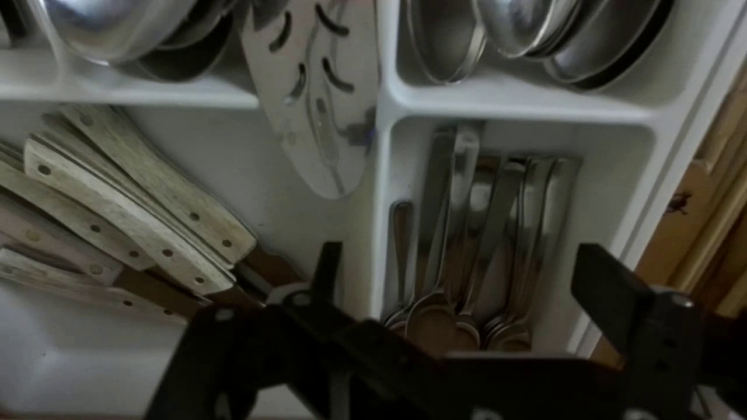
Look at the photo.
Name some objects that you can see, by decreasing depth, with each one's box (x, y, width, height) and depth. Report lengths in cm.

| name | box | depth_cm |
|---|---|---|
| metal spoon | [406, 123, 74, 233] | 27.6 |
| metal spoon | [488, 158, 91, 193] | 27.5 |
| wooden handled knife | [0, 248, 199, 75] | 24.8 |
| wooden handled knife | [44, 105, 260, 182] | 24.1 |
| metal spoon | [383, 201, 30, 125] | 24.1 |
| wooden handled knife | [25, 139, 232, 168] | 23.4 |
| metal spoon | [384, 128, 71, 207] | 23.3 |
| large metal spoon | [452, 162, 73, 189] | 22.4 |
| white cutlery tray | [0, 0, 747, 416] | 18.8 |
| metal spoon | [406, 0, 80, 85] | 16.9 |
| metal spoon | [135, 14, 98, 68] | 16.4 |
| slotted metal cake server | [242, 0, 137, 199] | 15.7 |

